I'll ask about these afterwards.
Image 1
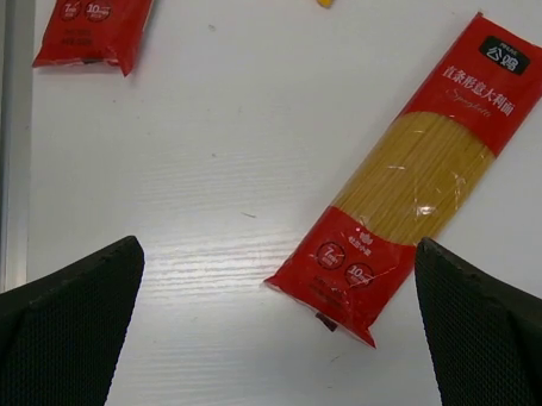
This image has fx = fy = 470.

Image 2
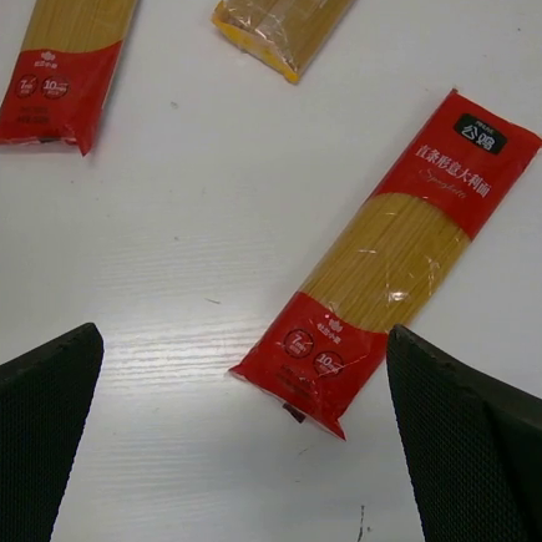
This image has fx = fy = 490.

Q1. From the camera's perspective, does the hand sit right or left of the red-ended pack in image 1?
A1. left

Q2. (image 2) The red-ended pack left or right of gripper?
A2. right

